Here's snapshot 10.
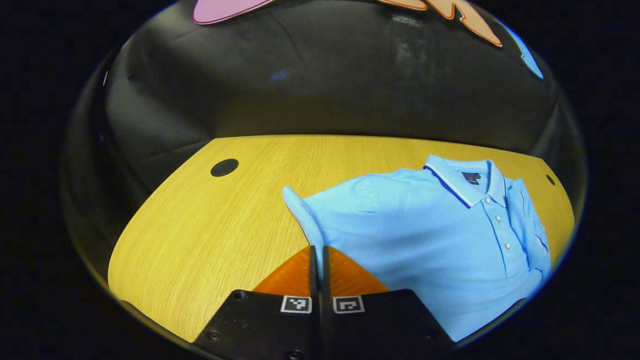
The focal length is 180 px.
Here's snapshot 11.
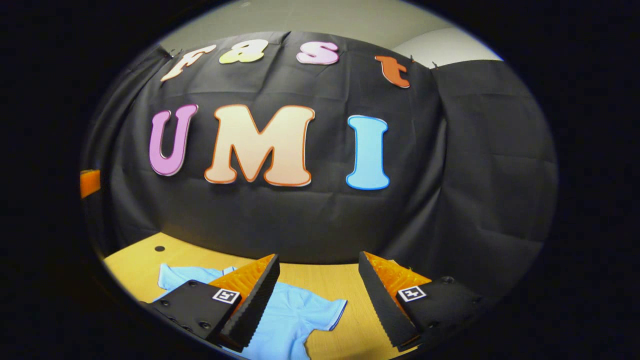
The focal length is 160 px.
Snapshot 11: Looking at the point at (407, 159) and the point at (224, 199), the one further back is the point at (407, 159).
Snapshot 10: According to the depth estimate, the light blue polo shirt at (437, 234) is 14 cm from the camera.
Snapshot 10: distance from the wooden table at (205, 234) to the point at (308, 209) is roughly 12 cm
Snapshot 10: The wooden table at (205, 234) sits 16 cm from the camera.
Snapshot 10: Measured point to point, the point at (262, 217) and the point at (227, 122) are 28 cm apart.
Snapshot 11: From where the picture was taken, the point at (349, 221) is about 54 cm away.
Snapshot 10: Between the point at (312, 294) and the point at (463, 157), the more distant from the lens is the point at (463, 157).
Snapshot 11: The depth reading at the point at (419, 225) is 62 cm.
